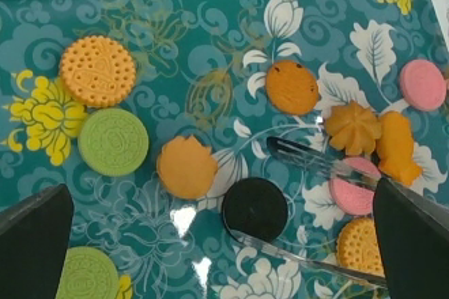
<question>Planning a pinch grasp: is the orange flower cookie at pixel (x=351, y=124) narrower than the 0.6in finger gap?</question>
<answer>Nope.</answer>
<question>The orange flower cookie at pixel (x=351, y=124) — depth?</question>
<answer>Around 391mm.</answer>
